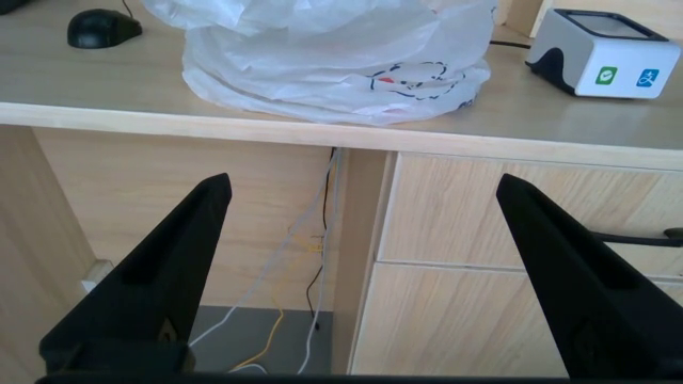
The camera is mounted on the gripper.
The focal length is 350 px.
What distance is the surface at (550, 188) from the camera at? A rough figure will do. 0.31 meters or so.
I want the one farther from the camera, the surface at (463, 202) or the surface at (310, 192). Looks like the surface at (310, 192).
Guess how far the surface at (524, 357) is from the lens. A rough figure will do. It's roughly 0.49 meters from the lens.
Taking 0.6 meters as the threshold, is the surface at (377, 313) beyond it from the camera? no
